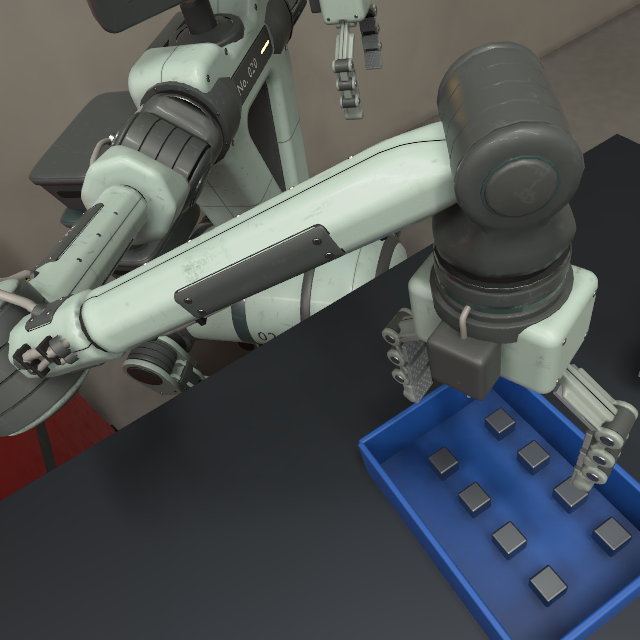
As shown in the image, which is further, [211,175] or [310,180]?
[211,175]

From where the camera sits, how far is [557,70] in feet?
8.109

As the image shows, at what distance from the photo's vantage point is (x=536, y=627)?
474 millimetres

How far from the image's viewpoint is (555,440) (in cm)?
55.1

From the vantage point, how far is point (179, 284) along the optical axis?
285mm

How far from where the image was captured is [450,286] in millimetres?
275

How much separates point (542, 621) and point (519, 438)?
0.166 m

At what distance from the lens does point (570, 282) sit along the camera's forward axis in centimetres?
28.2

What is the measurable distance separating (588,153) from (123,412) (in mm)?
1491

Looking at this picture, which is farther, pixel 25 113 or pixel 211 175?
pixel 25 113

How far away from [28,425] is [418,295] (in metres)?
0.263

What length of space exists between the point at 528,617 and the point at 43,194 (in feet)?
6.009

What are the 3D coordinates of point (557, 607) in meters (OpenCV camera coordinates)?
(0.196, 0.237, 0.480)

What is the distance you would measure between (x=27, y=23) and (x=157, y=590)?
1.567m

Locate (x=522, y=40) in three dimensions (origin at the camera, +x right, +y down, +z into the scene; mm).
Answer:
(852, -1176, 2447)

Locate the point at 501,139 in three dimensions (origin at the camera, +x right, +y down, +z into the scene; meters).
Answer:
(0.062, -0.061, 0.198)

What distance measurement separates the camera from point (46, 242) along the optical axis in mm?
1939

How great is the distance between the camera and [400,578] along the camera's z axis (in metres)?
0.525

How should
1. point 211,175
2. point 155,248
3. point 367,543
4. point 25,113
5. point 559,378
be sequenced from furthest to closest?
point 25,113, point 155,248, point 211,175, point 367,543, point 559,378

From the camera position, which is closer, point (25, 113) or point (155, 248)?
point (155, 248)

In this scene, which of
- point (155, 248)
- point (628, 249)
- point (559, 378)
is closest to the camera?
point (559, 378)

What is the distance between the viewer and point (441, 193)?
0.233 meters

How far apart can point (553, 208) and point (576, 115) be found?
7.706 ft
